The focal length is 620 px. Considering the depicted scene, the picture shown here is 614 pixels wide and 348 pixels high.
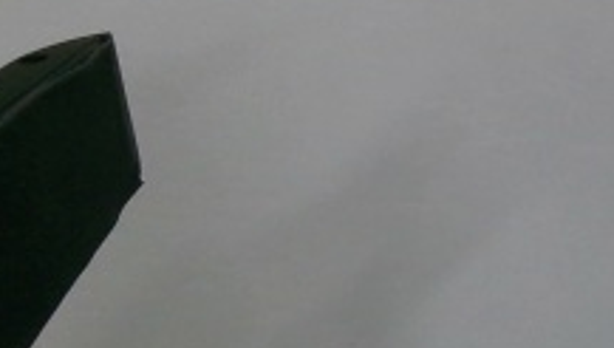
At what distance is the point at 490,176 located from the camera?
199 mm

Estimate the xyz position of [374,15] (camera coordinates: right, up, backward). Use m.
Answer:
(0.026, 0.060, -0.228)

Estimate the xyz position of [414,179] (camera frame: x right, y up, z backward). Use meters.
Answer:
(0.035, -0.002, -0.197)

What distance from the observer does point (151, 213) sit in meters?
0.189

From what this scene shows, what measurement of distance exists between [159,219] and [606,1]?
0.194m

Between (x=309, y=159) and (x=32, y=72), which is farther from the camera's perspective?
(x=309, y=159)

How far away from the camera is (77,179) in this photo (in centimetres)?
8.2

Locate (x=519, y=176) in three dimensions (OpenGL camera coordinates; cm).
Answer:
(7.1, -0.1, -19.9)

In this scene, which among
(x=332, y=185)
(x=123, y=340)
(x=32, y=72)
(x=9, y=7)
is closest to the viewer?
(x=32, y=72)

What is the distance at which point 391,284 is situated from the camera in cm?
18.2

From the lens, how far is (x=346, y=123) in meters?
0.206

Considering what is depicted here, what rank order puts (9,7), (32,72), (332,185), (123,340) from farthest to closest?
1. (9,7)
2. (332,185)
3. (123,340)
4. (32,72)

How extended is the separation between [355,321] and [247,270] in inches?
1.33

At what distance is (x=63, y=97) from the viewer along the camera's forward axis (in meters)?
0.079

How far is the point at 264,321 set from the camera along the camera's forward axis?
177 millimetres

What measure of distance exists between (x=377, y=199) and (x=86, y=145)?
0.400 ft

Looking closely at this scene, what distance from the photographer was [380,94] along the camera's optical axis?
0.212 meters

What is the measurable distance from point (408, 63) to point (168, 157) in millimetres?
88

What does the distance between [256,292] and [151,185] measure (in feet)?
0.151

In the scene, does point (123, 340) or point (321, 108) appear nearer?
point (123, 340)

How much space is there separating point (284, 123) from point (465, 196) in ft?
0.210

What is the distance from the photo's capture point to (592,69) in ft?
0.724

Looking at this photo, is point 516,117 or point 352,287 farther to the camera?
point 516,117
